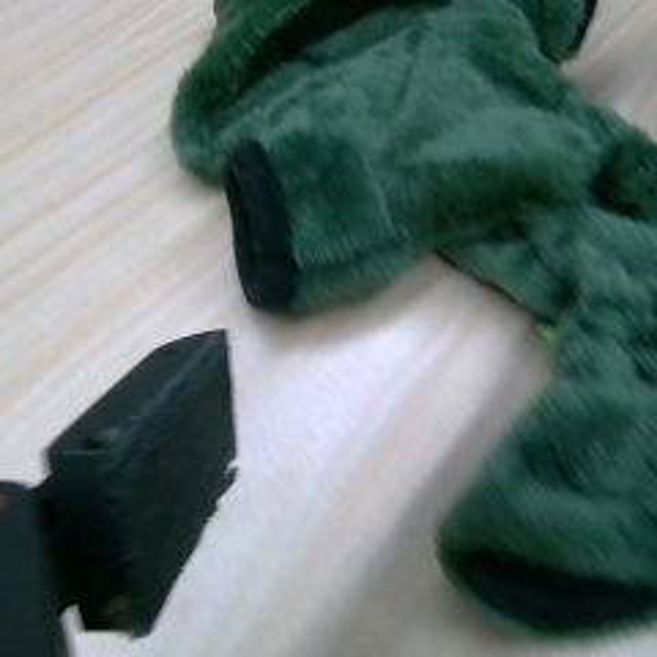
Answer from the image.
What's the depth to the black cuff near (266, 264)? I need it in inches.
about 6.7 inches
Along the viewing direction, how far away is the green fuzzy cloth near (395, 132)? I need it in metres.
about 0.179 metres
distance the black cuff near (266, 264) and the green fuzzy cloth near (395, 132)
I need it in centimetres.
about 5.5 centimetres
